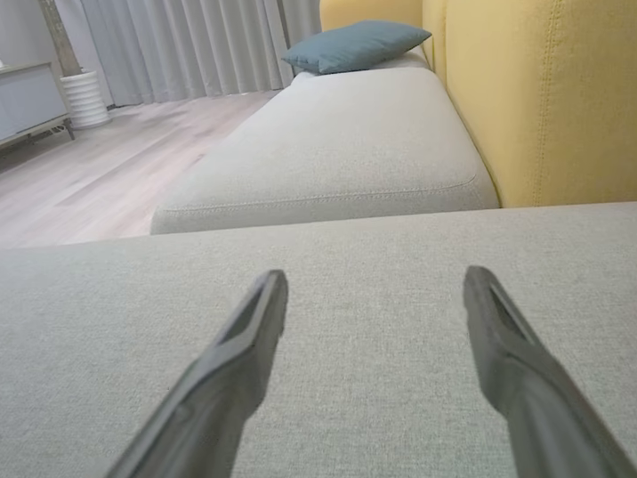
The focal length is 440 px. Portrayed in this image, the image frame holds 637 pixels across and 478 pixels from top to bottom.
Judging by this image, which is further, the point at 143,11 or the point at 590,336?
the point at 143,11

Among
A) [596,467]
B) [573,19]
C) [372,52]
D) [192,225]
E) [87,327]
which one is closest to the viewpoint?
[596,467]

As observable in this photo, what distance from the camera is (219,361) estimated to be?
0.08 meters

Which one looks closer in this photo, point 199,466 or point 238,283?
point 199,466

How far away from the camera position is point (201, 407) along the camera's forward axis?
0.239 feet

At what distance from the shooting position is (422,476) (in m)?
0.20

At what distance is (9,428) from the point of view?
28.6 cm

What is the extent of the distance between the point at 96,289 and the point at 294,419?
0.27 m

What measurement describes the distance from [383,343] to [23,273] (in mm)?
424

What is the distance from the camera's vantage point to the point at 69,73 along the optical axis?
3295 millimetres

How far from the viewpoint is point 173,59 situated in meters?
3.85

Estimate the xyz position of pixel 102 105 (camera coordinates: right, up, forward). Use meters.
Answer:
(-1.566, 0.974, 3.394)

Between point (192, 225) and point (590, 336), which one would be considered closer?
point (590, 336)

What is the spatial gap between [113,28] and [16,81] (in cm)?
141.8

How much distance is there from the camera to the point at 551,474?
6.0 cm

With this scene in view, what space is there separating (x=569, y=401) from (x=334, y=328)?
24.3 cm

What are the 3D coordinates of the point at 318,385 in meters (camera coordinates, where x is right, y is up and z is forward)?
(0.000, -0.089, 0.264)

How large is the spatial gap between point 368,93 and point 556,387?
113.9 cm

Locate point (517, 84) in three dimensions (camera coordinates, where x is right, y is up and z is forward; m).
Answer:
(0.260, 0.203, 0.550)

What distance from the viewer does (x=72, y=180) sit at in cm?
219.0

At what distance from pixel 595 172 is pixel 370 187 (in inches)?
11.83

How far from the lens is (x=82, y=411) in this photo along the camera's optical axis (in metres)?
0.28

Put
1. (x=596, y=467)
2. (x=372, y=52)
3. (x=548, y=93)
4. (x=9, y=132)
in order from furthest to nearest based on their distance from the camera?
(x=9, y=132), (x=372, y=52), (x=548, y=93), (x=596, y=467)
